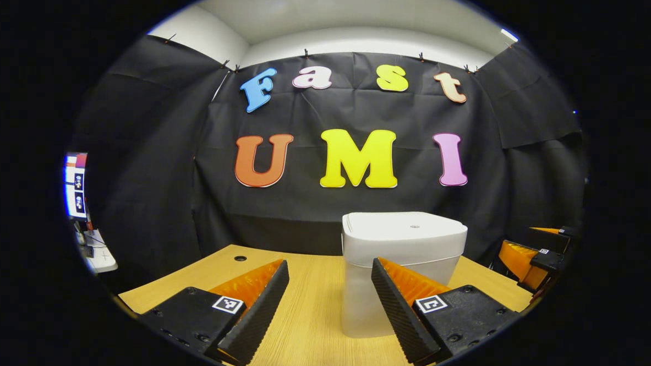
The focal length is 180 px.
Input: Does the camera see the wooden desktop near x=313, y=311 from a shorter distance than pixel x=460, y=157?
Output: Yes
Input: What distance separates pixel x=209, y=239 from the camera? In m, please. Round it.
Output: Pixel x=209, y=239 sits about 0.74 meters away.
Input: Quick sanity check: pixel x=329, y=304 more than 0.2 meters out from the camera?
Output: Yes
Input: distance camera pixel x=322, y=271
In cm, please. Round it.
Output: I'd say 55 centimeters.
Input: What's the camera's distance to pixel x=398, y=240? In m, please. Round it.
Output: The camera is 0.18 meters from pixel x=398, y=240.
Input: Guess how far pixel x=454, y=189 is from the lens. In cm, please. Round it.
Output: Somewhere near 67 centimeters.
